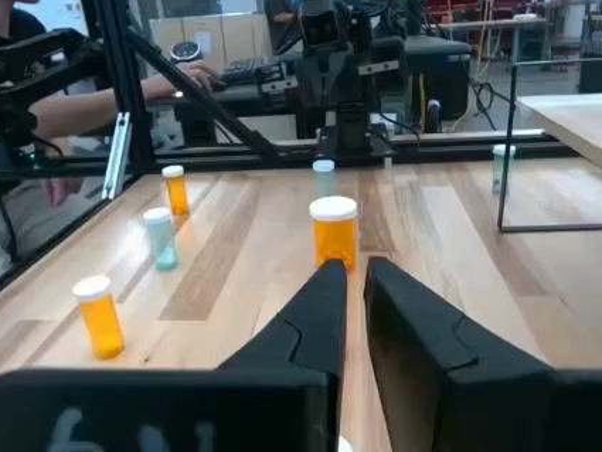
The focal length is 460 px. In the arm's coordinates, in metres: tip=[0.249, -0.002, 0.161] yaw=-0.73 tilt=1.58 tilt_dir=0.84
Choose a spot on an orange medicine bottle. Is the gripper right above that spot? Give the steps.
Orange medicine bottle: pixel (91, 289)
Going straight down, the gripper lands: below the picture
Offset right in the picture ≈ -0.187 m
Offset up in the picture ≈ 0.200 m
Picture right, in the arm's axes = (cos(yaw), sin(yaw)) = (cos(-0.73), sin(-0.73)) = (0.745, -0.667)
Picture up, in the arm's axes = (-sin(yaw), cos(yaw)) = (0.667, 0.745)
Move = offset right × picture right + offset up × picture up = -0.187 × (0.745, -0.667) + 0.200 × (0.667, 0.745) = (-0.006, 0.274) m
New position = tip + move = (0.249, -0.002) + (-0.006, 0.274) = (0.243, 0.272) m
Length of the move = √((-0.006)² + 0.274²) = 0.274 m
Lined up (within 0.02 m)? 0.274 ≥ 0.02, so no
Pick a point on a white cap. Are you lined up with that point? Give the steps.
White cap: pixel (333, 208)
Going straight down, the gripper lands: below the picture
Offset right in the picture ≈ -0.001 m
Offset up in the picture ≈ 0.307 m
Picture right, in the arm's axes = (cos(yaw), sin(yaw)) = (cos(-0.73), sin(-0.73)) = (0.745, -0.667)
Picture up, in the arm's axes = (-sin(yaw), cos(yaw)) = (0.667, 0.745)
Move = offset right × picture right + offset up × picture up = -0.001 × (0.745, -0.667) + 0.307 × (0.667, 0.745) = (0.204, 0.229) m
New position = tip + move = (0.249, -0.002) + (0.204, 0.229) = (0.453, 0.227) m
Length of the move = √(0.204² + 0.229²) = 0.307 m
Lined up (within 0.02 m)? 0.307 ≥ 0.02, so no
